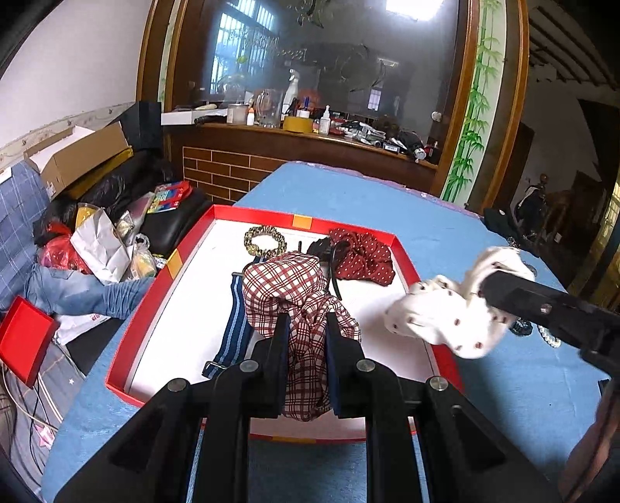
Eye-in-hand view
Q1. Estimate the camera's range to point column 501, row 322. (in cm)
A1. The camera is 9.0 centimeters from point column 501, row 322.

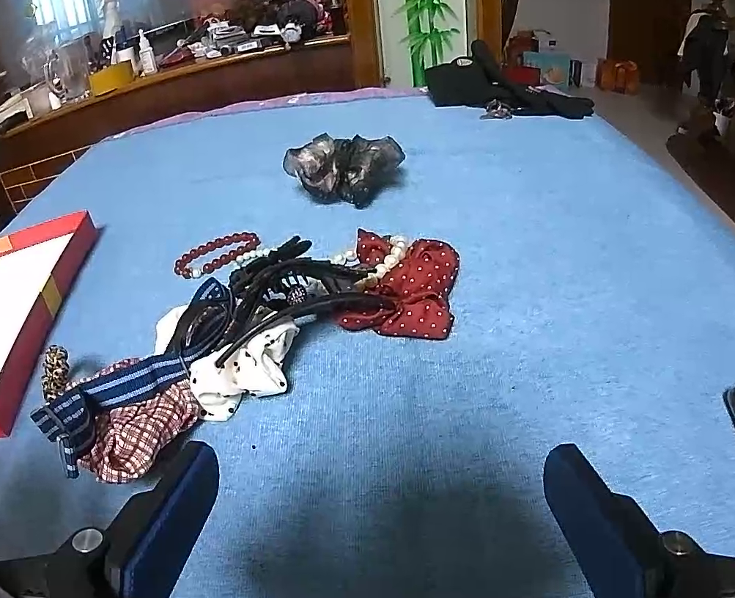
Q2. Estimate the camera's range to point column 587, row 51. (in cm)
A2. The camera is 347.4 centimeters from point column 587, row 51.

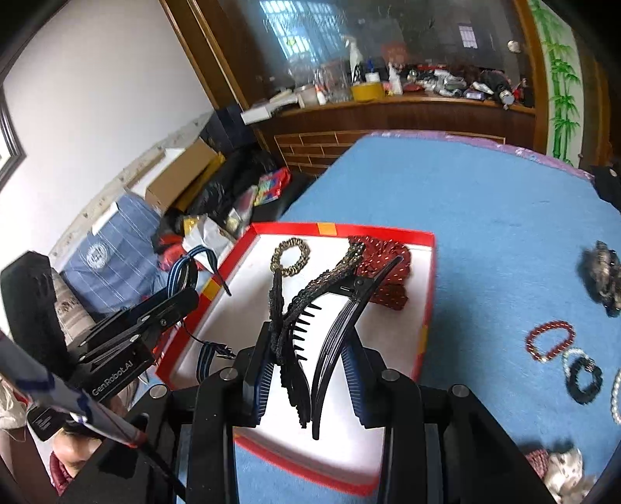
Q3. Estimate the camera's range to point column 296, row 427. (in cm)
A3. The camera is 17.7 centimeters from point column 296, row 427.

